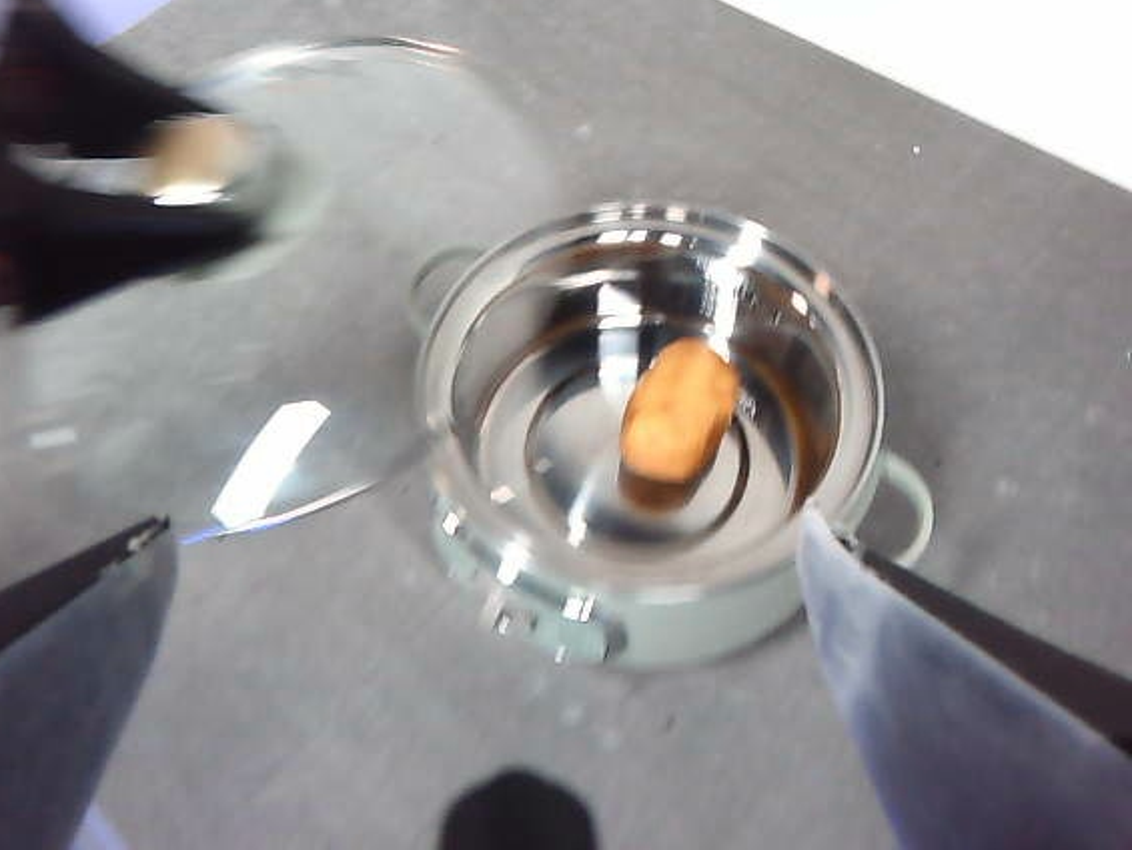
I'd like to know the width of the potato. In centimetres, please. -> Close to 5.5 centimetres.
Need to know how long the potato is before moving on. In centimetres, please. -> Best guess, 8.3 centimetres.
Estimate, in the real 3D scene, the distance from the lid @ (313, 271) to the potato @ (676, 413). In centimetres, please. -> That's roughly 33.1 centimetres.
